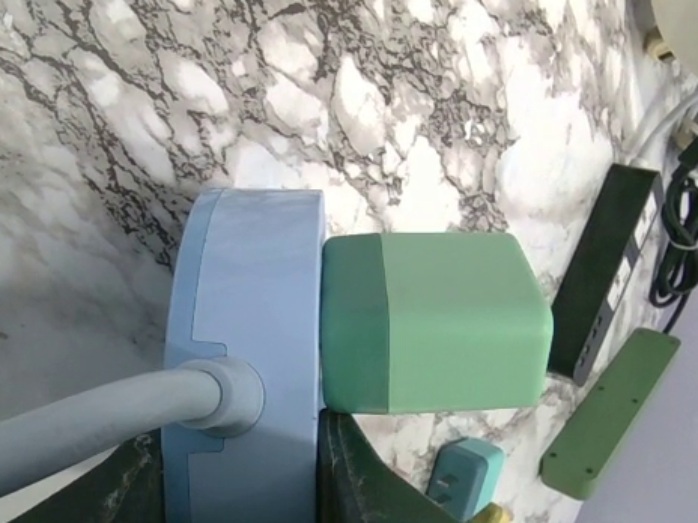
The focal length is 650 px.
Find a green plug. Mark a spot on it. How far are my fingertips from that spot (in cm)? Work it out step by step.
Where the fingertips would meet: pixel (252, 424), depth ~ 14.9 cm
Green plug: pixel (435, 329), depth ~ 12.5 cm
Ahead = object depth - fingertip depth = 12.5 - 14.9 = -2.4 cm
Right of the fingertips ~ 3.6 cm
Down from the fingertips ~ -2.1 cm
Total distance = sqrt(ahead**2 + right**2 + down**2) = sqrt((-2.4)**2 + 3.6**2 + (-2.1)**2) = 4.8 cm
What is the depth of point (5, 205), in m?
0.145
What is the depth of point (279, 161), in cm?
20.6
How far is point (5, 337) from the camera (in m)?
0.155
